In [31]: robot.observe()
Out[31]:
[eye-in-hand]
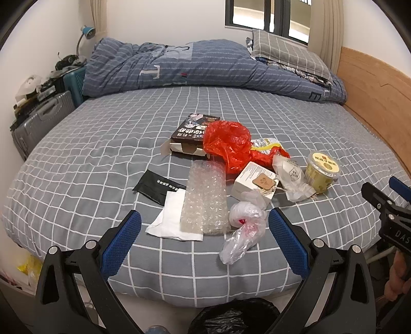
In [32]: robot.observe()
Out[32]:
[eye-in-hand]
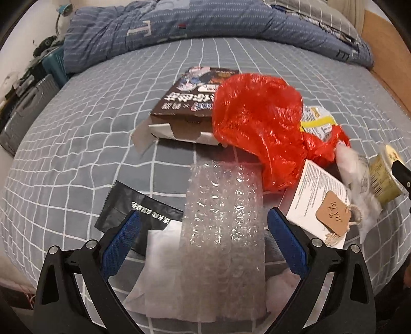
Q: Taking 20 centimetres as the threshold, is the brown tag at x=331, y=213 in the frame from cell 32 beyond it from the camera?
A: no
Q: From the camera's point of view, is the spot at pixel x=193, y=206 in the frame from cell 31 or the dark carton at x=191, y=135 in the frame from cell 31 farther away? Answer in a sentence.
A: I'd go with the dark carton at x=191, y=135 in the frame from cell 31.
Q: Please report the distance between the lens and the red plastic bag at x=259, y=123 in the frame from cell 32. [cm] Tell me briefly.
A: 13.1 centimetres from the camera.
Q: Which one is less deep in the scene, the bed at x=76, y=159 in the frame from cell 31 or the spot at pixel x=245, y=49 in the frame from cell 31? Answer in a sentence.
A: That would be the bed at x=76, y=159 in the frame from cell 31.
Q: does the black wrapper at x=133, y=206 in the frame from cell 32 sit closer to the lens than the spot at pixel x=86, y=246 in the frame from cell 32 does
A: no
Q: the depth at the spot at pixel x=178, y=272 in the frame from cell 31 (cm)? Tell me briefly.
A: Close to 18.2 centimetres.
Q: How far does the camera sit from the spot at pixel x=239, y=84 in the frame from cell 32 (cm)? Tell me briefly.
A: Approximately 12.5 centimetres.
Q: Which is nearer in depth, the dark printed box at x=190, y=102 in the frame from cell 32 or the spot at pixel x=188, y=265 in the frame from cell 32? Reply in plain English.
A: The spot at pixel x=188, y=265 in the frame from cell 32, I think.
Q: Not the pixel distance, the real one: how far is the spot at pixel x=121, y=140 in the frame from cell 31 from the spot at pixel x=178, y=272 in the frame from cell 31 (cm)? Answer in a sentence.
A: My estimate is 37.2 centimetres.
